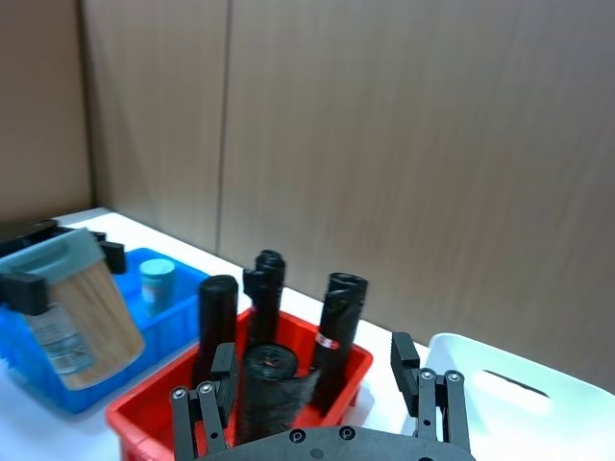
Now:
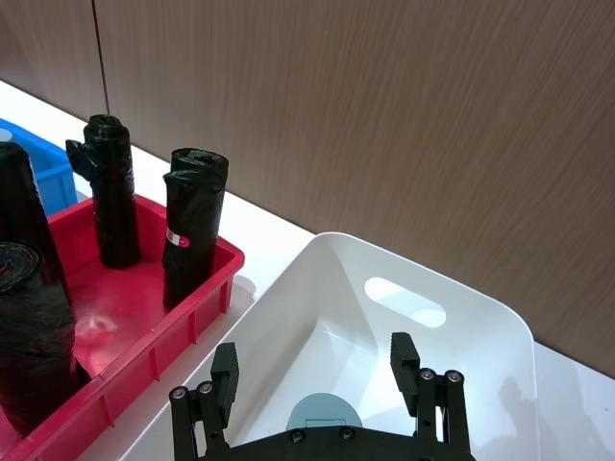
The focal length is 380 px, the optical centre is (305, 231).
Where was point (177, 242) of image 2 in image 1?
[328, 345]
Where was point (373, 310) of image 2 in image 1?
[483, 400]
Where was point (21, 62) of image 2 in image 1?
[147, 204]
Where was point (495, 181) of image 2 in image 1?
[565, 288]
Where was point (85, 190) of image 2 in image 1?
hidden
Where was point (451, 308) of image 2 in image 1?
[555, 395]
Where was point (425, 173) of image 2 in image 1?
[503, 283]
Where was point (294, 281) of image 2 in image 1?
hidden
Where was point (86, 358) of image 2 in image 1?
hidden
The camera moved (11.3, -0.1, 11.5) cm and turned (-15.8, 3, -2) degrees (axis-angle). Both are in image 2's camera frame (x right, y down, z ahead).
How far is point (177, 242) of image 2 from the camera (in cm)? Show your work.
Match in image 1: (328, 345)
Lens distortion: small
Corrected for the turn = (328, 345) rotated by (15.8, -3, 2) degrees = (305, 237)
Shift in x = 305 − 177 = 128 px
Pixels from centre = 305 − 305 = 0 px
Depth = (focal length × move right − pixels from centre × move ahead) / shift = (380 × 11.3 − 0 × 11.5) / 128 = (4294 − 0) / 128 = 4294 / 128 = 33.5 cm
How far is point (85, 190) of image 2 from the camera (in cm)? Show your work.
Match in image 1: hidden, so can't triangulate
Estimated depth ≈ 51.2 cm
